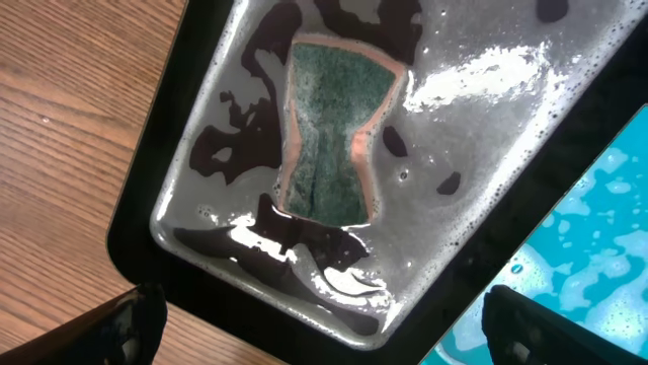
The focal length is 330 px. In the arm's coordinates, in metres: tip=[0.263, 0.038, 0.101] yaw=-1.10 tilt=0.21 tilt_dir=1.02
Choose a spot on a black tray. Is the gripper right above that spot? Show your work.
Black tray: pixel (615, 96)
Where the gripper would land: (340, 207)
Error right in the image ≈ 0.121 m
Error up in the image ≈ 0.057 m
Image right, in the arm's axes = (cos(yaw), sin(yaw)) = (cos(-1.10), sin(-1.10)) = (0.454, -0.891)
Image up, in the arm's axes = (-sin(yaw), cos(yaw)) = (0.891, 0.454)
Move = error right * image right + error up * image up = 0.121 * (0.454, -0.891) + 0.057 * (0.891, 0.454) = (0.106, -0.082) m
Target = tip + move = (0.263, 0.038) + (0.106, -0.082) = (0.369, -0.044) m
Distance to move = sqrt(0.106^2 + (-0.082)^2) = 0.134 m
Lined up (within 0.02 m)? 0.134 >= 0.02, so no
